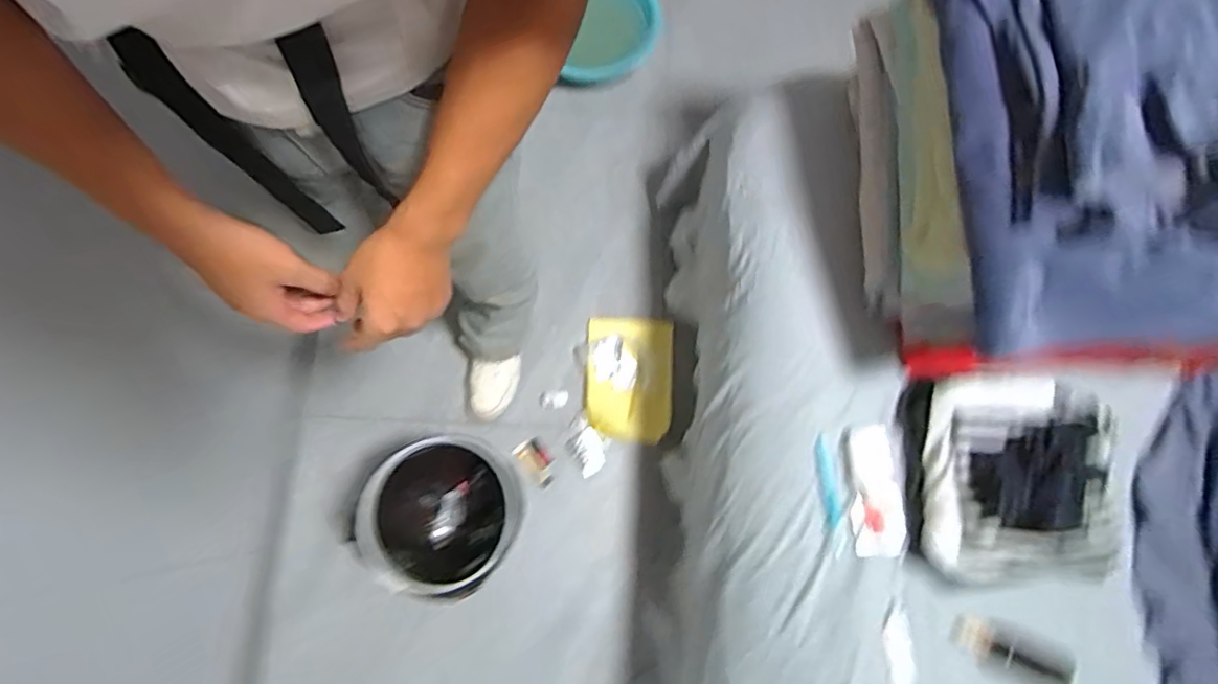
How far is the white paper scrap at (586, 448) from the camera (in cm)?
123.8
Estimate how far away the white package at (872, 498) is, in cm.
76.6
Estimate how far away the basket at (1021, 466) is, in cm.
72.7
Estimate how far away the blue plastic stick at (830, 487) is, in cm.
78.2
